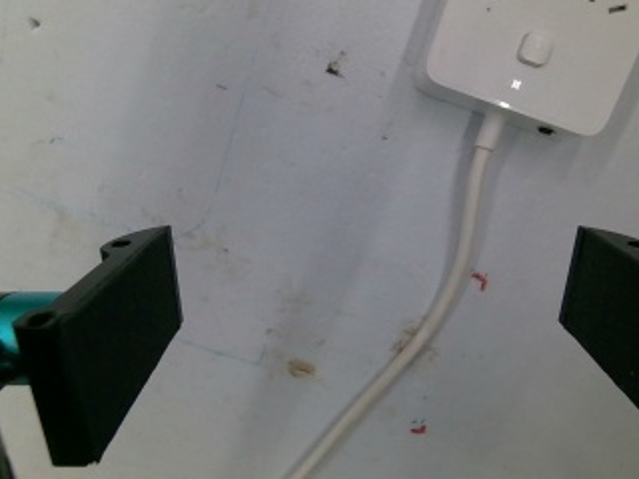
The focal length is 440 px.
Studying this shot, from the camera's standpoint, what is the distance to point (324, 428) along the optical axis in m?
0.257

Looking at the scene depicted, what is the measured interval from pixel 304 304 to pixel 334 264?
0.094 ft

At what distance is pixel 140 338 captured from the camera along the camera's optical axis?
87 millimetres

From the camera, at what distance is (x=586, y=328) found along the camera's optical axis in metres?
0.097

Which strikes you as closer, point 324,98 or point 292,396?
point 324,98

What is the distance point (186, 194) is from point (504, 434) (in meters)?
0.228

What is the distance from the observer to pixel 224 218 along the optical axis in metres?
0.237

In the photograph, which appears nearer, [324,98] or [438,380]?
[324,98]

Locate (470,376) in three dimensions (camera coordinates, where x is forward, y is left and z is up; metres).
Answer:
(0.246, -0.087, -0.079)

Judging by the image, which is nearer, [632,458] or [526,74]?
[526,74]

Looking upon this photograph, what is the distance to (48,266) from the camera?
24.8cm

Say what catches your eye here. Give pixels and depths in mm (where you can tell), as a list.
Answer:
- power strip [548,60]: 185 mm
- cord [452,290]

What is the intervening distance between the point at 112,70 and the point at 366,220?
15.3 cm

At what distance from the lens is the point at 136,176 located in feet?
0.772

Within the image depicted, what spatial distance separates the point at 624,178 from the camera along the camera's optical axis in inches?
8.65

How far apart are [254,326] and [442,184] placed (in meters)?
0.130

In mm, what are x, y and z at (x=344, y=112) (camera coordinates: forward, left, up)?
(222, -13, 65)

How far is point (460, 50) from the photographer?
0.611 ft
